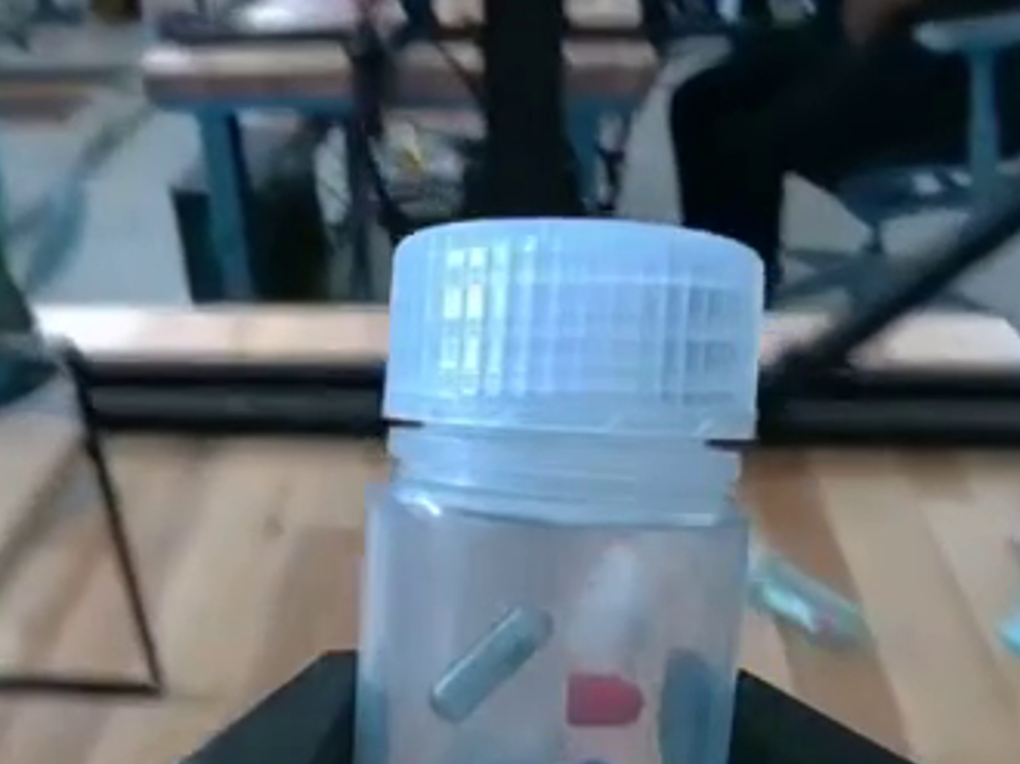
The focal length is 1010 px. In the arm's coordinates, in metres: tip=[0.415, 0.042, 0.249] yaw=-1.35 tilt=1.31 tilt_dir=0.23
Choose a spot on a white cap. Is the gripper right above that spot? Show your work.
White cap: at (573, 323)
Spot straight below the gripper: (537, 703)
Error right in the image ≈ 0.002 m
Error up in the image ≈ -0.004 m
Image right, in the arm's axes = (cos(yaw), sin(yaw)) = (cos(-1.35), sin(-1.35)) = (0.219, -0.976)
Image up, in the arm's axes = (-sin(yaw), cos(yaw)) = (0.976, 0.219)
Move = error right × image right + error up × image up = 0.002 × (0.219, -0.976) + (-0.004) × (0.976, 0.219) = (-0.003, -0.003) m
New position = tip + move = (0.415, 0.042) + (-0.003, -0.003) = (0.412, 0.039) m
Distance to move = √((-0.003)² + (-0.003)²) = 0.004 m
Lined up (within 0.02 m)? 0.004 < 0.02, so yes
